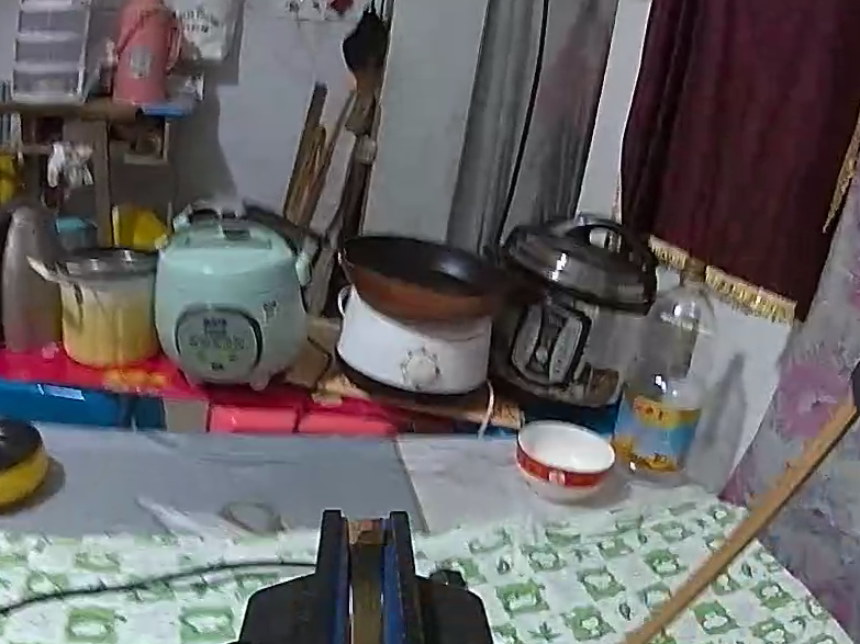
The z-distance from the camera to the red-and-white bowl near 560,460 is 30 in.
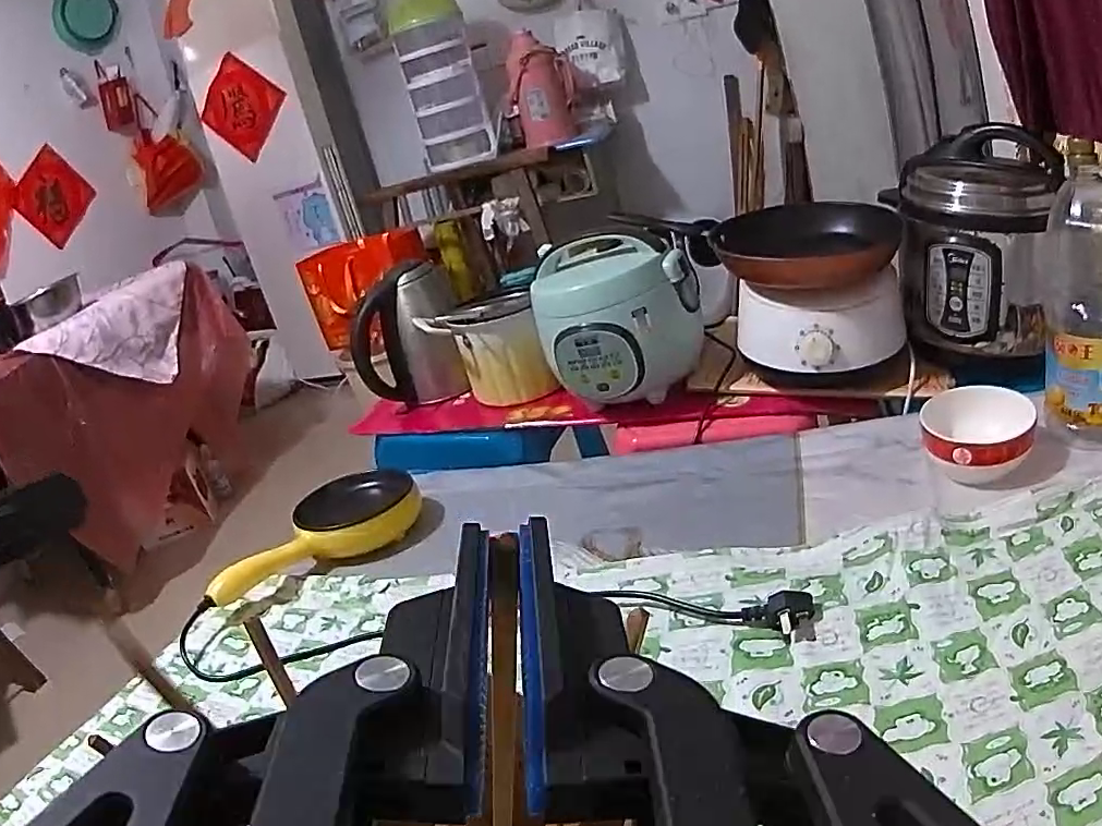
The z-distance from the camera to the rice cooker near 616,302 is 32 in.
